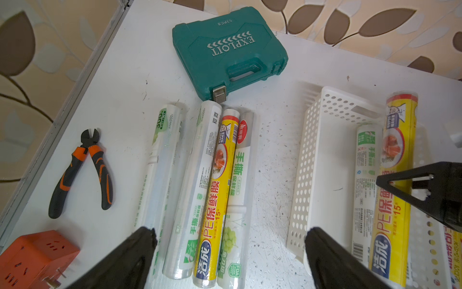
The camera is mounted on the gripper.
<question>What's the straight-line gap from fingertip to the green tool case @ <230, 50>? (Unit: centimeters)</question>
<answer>That's about 38.8cm.</answer>
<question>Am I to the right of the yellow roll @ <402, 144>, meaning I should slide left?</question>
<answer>No</answer>
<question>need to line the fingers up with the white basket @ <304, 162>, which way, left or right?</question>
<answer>The answer is right.</answer>
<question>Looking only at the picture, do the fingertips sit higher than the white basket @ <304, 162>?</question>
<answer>No.</answer>
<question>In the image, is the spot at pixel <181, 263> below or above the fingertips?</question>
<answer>In the image, the spot at pixel <181, 263> is below the fingertips.</answer>
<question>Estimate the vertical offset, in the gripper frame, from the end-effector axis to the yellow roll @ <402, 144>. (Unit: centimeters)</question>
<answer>The TCP, moving up or down in the gripper's own frame to center on the yellow roll @ <402, 144>, needs to go 2.7cm down.</answer>
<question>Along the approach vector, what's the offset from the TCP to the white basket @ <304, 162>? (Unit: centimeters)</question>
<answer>22.8cm or so.</answer>
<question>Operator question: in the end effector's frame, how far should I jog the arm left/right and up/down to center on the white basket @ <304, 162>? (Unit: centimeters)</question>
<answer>It's 15.8cm right and 10.2cm down in the gripper's frame.</answer>
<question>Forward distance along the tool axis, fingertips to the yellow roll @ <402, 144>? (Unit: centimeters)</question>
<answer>16.1cm from the fingertips.</answer>
